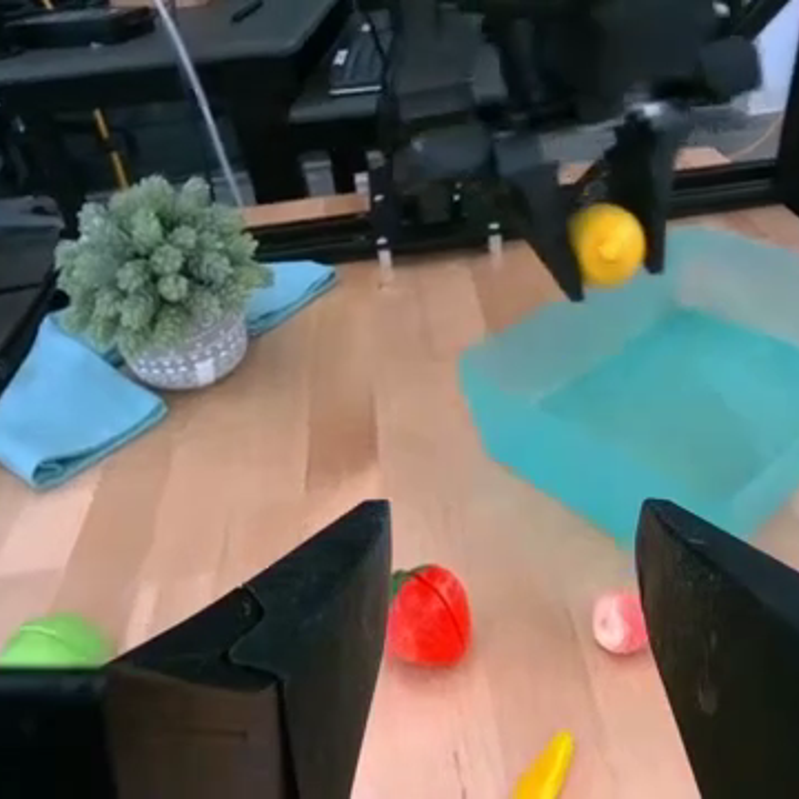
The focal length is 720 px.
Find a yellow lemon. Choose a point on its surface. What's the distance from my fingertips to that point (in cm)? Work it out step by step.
Where the fingertips would meet: pixel (519, 532), depth ≈ 11.0 cm
Yellow lemon: pixel (607, 231), depth ≈ 35.8 cm
Ahead = object depth - fingertip depth = 35.8 - 11.0 = 24.8 cm
Right of the fingertips ≈ 6.7 cm
Down from the fingertips ≈ -10.6 cm
Distance = sqrt(ahead^2 + right^2 + down^2) = sqrt(24.8^2 + 6.7^2 + (-10.6)^2) = 27.8 cm
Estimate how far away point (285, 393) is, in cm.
54.1
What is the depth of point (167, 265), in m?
0.478
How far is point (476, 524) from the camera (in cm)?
42.3
